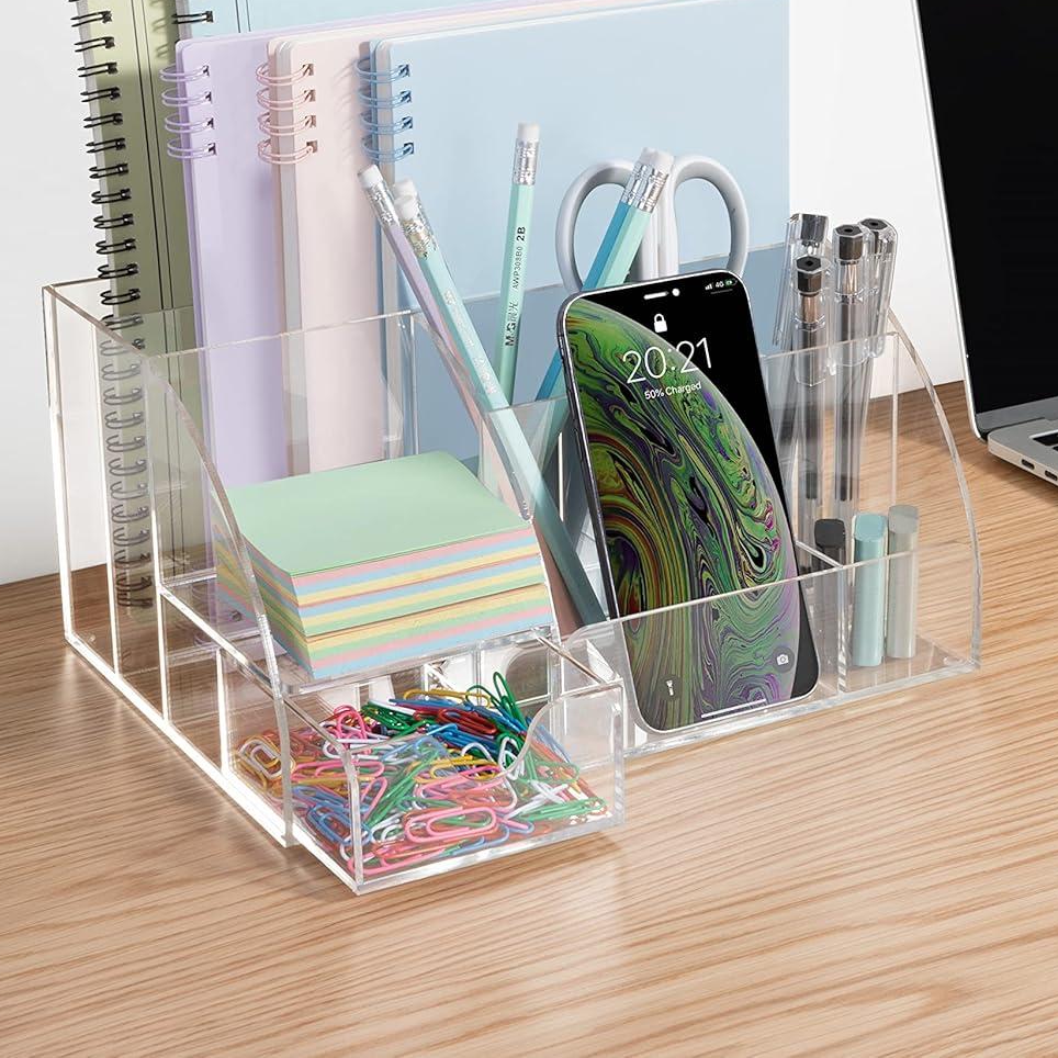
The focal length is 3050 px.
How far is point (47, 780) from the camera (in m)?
0.981
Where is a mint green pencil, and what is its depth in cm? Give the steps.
Pixel: (477, 367)
Endpoints: (375, 169), (596, 620)
Size in pixels = sqrt((596 - 375)^2 + (620 - 169)^2) = 502 px
Real size: about 16.2 cm
Depth = focal length * real size / size in pixels = 3050 * 16.2 / 502 = 98.4 cm
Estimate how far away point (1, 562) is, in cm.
114.5
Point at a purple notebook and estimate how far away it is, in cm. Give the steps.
Pixel: (246, 236)
Endpoints: (226, 484), (260, 34)
Size in pixels = sqrt((260 - 226)^2 + (484 - 34)^2) = 451 px
Real size: about 15.0 cm
Depth = focal length * real size / size in pixels = 3050 * 15.0 / 451 = 101.4 cm
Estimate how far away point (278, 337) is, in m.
1.014
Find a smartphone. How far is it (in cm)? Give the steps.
Pixel: (687, 495)
Endpoints: (644, 284), (730, 712)
Size in pixels = sqrt((730 - 644)^2 + (712 - 284)^2) = 437 px
Real size: about 14.0 cm
Depth = focal length * real size / size in pixels = 3050 * 14.0 / 437 = 97.7 cm
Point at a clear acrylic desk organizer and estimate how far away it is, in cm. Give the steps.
Pixel: (401, 406)
Endpoints: (65, 544), (980, 591)
Size in pixels = sqrt((980 - 65)^2 + (591 - 544)^2) = 916 px
Real size: about 30.4 cm
Depth = focal length * real size / size in pixels = 3050 * 30.4 / 916 = 101.2 cm
